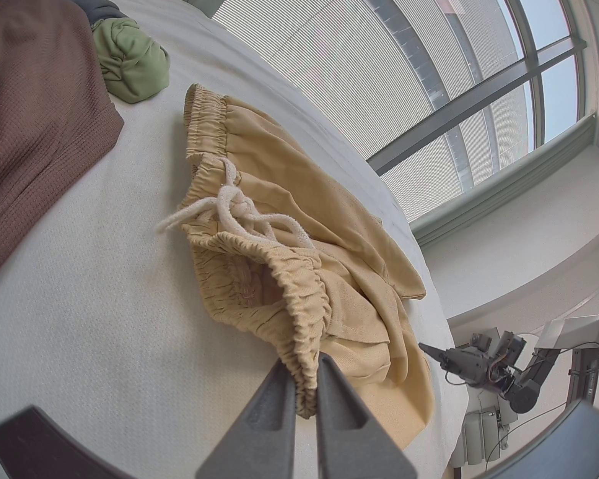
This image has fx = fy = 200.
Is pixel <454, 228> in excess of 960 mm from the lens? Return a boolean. true
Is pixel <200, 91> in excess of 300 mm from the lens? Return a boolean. false
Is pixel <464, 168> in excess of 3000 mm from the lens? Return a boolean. false
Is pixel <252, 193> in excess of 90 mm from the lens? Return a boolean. true
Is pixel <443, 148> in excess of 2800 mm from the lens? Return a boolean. false
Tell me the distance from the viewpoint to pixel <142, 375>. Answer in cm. 6.7
